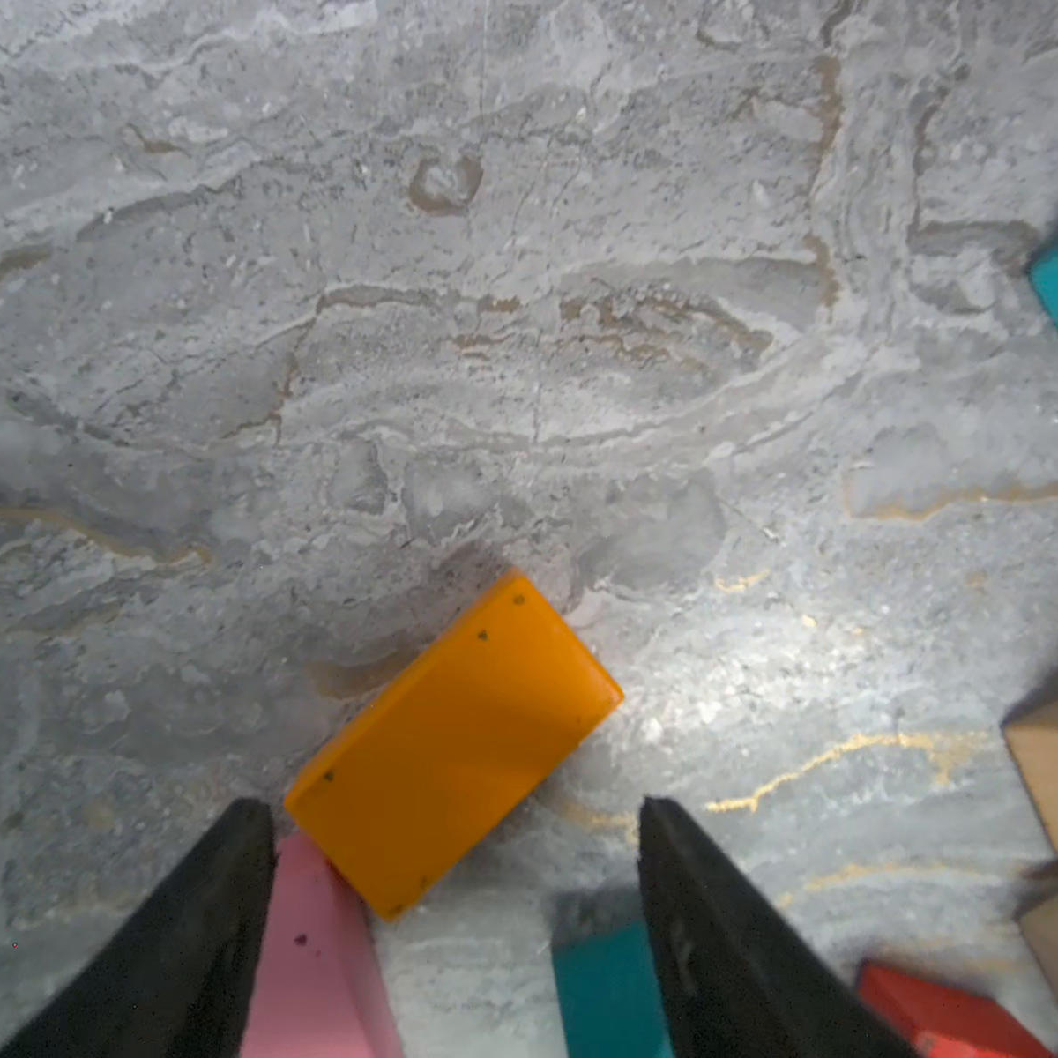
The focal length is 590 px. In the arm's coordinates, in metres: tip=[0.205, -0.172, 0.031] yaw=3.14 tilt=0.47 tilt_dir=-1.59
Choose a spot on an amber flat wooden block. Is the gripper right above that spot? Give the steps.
Amber flat wooden block: at (452, 738)
Spot straight below the gripper: (457, 801)
Gap right in the picture ≈ -0.001 m
Gap up in the picture ≈ 0.010 m
Picture right, in the arm's axes = (cos(yaw), sin(yaw)) = (cos(3.14), sin(3.14)) = (-1.000, 0.002)
Picture up, in the arm's axes = (-sin(yaw), cos(yaw)) = (-0.002, -1.000)
Move = gap right × picture right + gap up × picture up = -0.001 × (-1.000, 0.002) + 0.010 × (-0.002, -1.000) = (0.001, -0.010) m
Goal = tip + move = (0.205, -0.172) + (0.001, -0.010) = (0.206, -0.182) m
Length of the move = √(0.001² + (-0.010)²) = 0.010 m
Lined up (within 0.02 m)? 0.010 < 0.02, so yes
